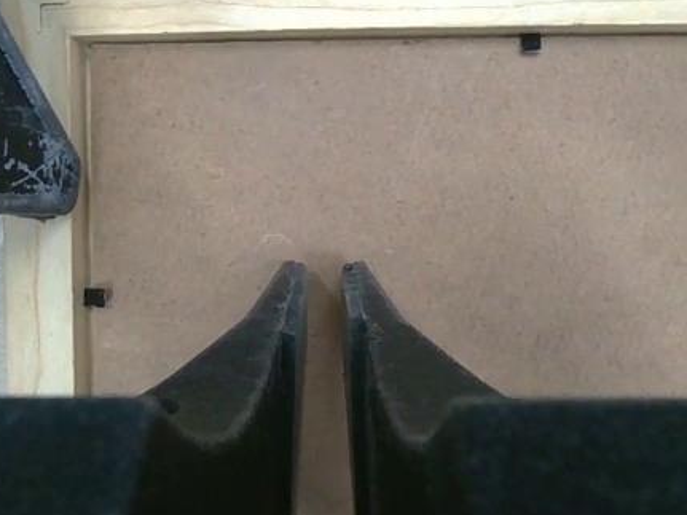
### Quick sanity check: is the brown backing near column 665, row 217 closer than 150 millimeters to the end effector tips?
Yes

